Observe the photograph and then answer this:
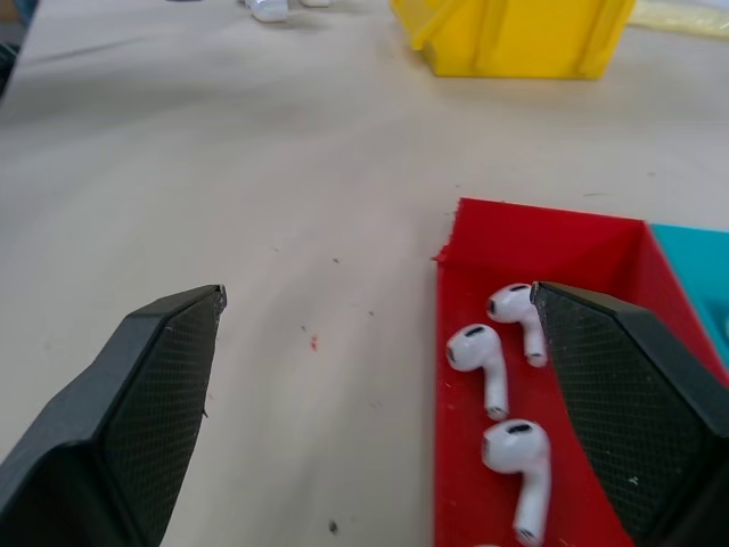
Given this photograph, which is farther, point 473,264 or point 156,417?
point 473,264

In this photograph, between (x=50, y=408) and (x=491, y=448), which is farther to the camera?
(x=491, y=448)

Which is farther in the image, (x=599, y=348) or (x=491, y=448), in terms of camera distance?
(x=491, y=448)

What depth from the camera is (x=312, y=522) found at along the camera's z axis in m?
0.134

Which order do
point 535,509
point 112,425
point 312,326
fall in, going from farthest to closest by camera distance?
point 312,326, point 535,509, point 112,425

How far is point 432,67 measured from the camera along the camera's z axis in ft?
1.261

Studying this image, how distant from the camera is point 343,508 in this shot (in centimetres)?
13.7

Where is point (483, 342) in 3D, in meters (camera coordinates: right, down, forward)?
(0.045, 0.025, 0.161)

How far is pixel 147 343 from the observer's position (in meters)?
0.068

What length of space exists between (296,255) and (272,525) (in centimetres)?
11.8

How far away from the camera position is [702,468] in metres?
0.057

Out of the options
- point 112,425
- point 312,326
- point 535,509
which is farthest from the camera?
point 312,326

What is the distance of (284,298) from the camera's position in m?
0.198

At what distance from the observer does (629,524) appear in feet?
0.224

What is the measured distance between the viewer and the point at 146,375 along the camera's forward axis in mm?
65

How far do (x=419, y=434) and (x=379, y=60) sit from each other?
350 millimetres

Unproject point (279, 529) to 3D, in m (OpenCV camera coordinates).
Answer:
(-0.023, 0.076, 0.132)

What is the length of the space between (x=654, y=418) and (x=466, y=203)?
13.2 centimetres

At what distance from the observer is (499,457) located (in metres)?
0.138

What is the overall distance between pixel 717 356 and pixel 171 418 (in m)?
0.145

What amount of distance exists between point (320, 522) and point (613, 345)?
0.337 ft

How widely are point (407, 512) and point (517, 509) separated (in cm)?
3.3

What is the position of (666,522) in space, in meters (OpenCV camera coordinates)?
(0.044, 0.035, 0.063)
